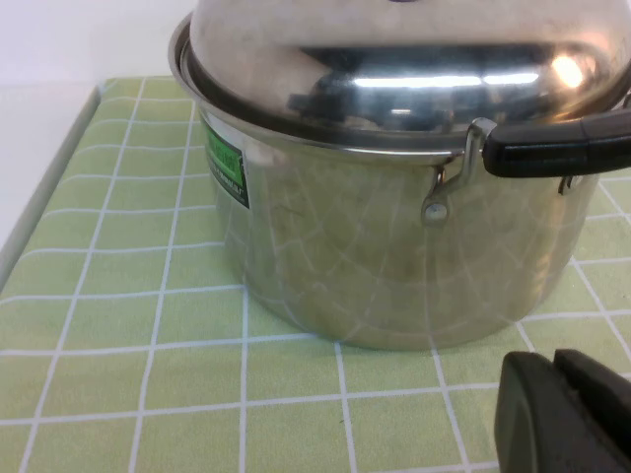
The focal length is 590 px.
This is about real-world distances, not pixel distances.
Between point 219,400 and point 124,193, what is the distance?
0.21m

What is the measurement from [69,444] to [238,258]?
0.13 metres

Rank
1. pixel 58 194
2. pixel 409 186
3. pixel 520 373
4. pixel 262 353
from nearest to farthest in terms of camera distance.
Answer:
pixel 520 373 < pixel 409 186 < pixel 262 353 < pixel 58 194

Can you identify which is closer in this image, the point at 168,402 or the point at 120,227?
the point at 168,402

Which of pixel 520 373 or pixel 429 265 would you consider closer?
pixel 520 373

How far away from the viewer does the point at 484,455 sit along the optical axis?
27.2 cm

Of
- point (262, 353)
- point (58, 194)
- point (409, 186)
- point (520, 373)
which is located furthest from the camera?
point (58, 194)

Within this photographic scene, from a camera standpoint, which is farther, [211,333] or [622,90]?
[211,333]

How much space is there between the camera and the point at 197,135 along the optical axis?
1.683 feet

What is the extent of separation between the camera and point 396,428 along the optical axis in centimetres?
28.5

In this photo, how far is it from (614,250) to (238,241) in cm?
23.4

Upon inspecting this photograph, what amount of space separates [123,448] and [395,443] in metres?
0.13

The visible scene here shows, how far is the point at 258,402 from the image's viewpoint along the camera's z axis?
0.982 ft

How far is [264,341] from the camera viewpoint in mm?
330

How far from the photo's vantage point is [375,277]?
0.28 m

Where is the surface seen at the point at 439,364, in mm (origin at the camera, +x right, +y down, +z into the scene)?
(67, 63, 312)

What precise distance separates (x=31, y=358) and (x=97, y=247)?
9.4 centimetres

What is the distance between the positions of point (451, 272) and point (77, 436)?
0.638 ft

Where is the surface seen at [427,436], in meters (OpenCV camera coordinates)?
(0.054, 0.090, 0.281)

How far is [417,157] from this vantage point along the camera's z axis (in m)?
0.22

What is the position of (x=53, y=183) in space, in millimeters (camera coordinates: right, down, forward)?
(-201, -47, 468)

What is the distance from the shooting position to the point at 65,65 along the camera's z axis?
593 mm

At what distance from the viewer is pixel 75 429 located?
0.961 feet
